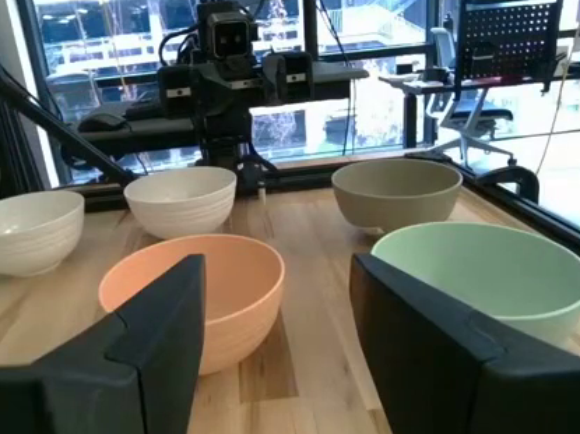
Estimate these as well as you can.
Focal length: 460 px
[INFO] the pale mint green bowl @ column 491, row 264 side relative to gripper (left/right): right
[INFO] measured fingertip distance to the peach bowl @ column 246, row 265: 0.310 meters
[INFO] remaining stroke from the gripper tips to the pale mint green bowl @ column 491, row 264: 0.251 meters
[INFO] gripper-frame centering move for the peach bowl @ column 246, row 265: left 0.005 meters, down 0.151 meters
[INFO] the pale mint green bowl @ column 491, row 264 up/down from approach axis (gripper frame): down 0.139 meters
